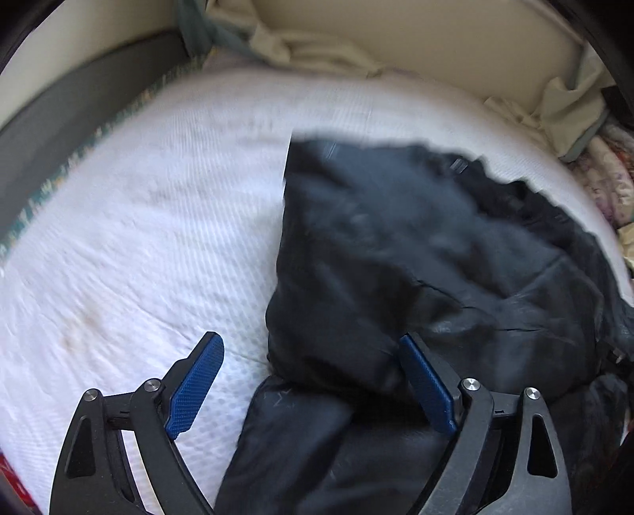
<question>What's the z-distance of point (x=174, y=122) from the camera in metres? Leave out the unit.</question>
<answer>0.358</answer>
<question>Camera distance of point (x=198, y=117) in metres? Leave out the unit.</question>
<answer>0.356</answer>
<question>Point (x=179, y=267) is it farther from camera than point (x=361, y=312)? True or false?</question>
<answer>True</answer>
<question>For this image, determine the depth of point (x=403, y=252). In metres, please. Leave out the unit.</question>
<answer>0.134</answer>
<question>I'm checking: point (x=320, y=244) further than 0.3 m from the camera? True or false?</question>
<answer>False</answer>
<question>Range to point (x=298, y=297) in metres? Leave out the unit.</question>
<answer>0.132</answer>
